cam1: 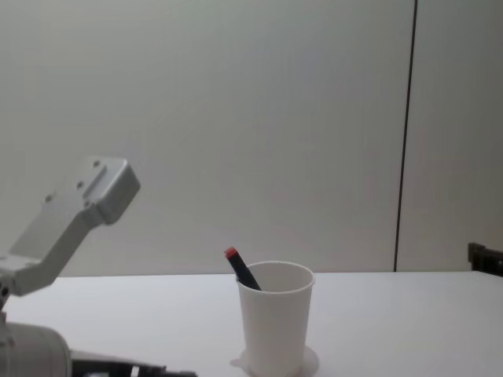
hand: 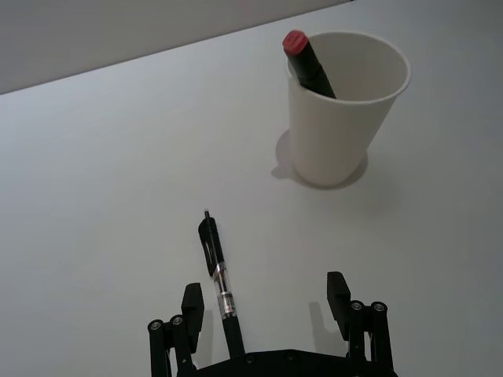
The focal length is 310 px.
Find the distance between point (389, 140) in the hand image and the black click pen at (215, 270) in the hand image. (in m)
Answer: My estimate is 0.259 m.
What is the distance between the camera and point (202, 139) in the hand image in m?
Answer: 0.369 m.
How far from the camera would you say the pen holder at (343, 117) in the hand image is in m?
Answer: Close to 0.237 m.
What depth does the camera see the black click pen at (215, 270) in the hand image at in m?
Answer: Maybe 0.287 m.
